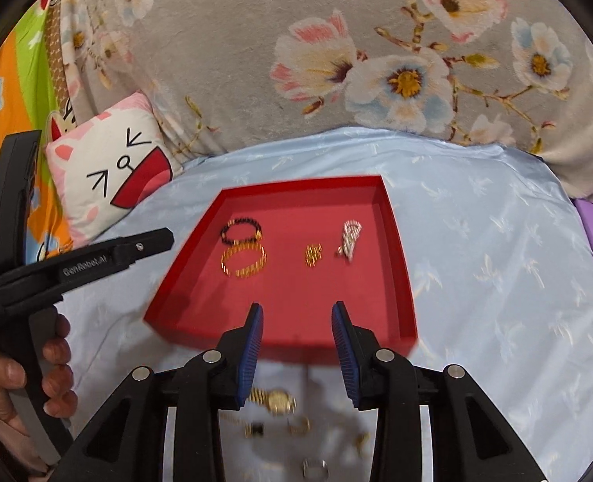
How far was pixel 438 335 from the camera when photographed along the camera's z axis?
182mm

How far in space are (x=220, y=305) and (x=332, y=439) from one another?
0.592 feet

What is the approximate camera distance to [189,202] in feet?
1.494

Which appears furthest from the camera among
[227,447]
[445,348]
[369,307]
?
[369,307]

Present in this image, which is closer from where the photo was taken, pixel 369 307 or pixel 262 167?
pixel 369 307

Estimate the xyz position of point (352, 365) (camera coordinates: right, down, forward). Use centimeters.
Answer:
(2.0, 4.4, 7.6)

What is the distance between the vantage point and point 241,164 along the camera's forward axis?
1.643 feet

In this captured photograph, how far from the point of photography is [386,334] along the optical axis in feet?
0.646

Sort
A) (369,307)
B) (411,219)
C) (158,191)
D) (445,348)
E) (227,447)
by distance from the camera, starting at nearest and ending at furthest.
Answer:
(227,447) → (445,348) → (369,307) → (411,219) → (158,191)

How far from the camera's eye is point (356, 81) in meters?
0.379

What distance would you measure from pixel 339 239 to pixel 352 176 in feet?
0.305

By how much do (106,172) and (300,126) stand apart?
0.477 metres

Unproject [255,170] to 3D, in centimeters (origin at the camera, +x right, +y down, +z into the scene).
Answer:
(-8.3, -14.2, 47.2)

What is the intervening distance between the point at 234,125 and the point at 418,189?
430 millimetres

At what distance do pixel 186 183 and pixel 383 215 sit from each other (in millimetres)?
421

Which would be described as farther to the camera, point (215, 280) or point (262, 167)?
point (262, 167)

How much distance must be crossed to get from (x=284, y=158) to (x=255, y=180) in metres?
0.077

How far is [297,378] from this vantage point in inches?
7.13

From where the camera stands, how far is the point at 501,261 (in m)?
0.217

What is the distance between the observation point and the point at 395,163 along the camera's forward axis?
37.1cm

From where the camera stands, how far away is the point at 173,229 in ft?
1.304

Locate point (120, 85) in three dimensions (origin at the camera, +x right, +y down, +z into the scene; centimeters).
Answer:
(-53.2, -48.0, 47.3)

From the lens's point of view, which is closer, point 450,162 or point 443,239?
point 443,239
